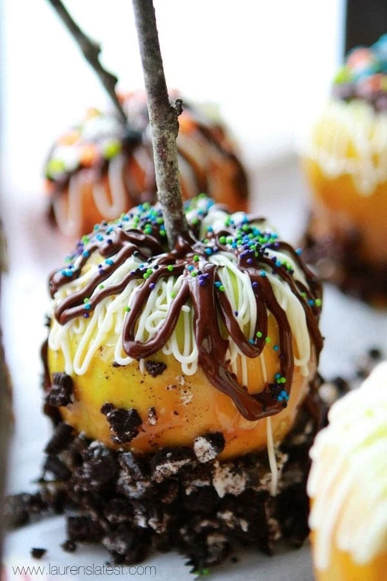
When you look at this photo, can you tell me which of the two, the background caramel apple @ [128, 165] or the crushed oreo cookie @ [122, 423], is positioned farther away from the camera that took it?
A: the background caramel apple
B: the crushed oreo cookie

A

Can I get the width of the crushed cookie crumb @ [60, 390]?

1 cm

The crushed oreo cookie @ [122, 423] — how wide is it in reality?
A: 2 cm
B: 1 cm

B

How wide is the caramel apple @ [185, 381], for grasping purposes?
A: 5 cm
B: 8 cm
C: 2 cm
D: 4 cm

B

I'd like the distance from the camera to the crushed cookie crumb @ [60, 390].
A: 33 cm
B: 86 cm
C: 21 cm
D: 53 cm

A

